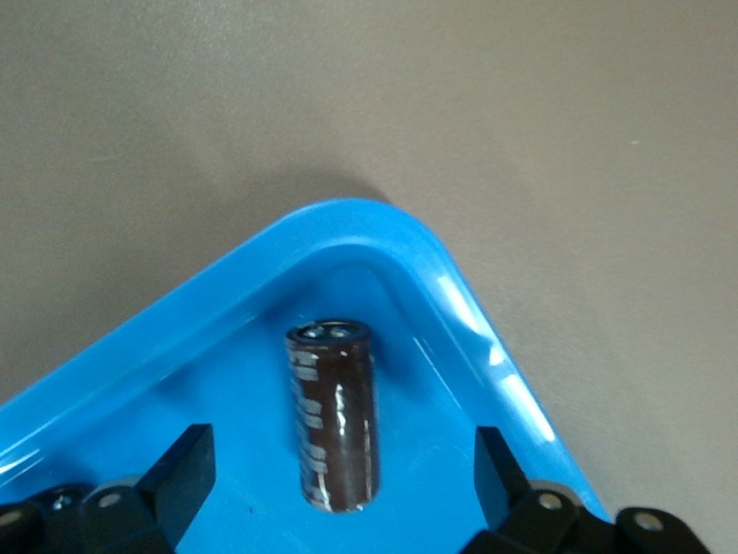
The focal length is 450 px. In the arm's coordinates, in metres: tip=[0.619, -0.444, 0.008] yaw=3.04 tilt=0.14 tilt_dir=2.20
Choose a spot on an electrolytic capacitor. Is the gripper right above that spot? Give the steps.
Electrolytic capacitor: pixel (334, 416)
Spot straight below the gripper: (344, 451)
Gap right in the image ≈ -0.002 m
Gap up in the image ≈ 0.023 m
Image right, in the arm's axes = (cos(yaw), sin(yaw)) = (cos(3.04), sin(3.04)) = (-0.995, 0.101)
Image up, in the arm's axes = (-sin(yaw), cos(yaw)) = (-0.101, -0.995)
Move = gap right × image right + gap up × image up = -0.002 × (-0.995, 0.101) + 0.023 × (-0.101, -0.995) = (0.000, -0.023) m
Target = tip + move = (0.619, -0.444) + (0.000, -0.023) = (0.619, -0.467) m
Distance to move = √(0.000² + (-0.023)²) = 0.023 m
Lined up (within 0.02 m)? 0.023 ≥ 0.02, so no
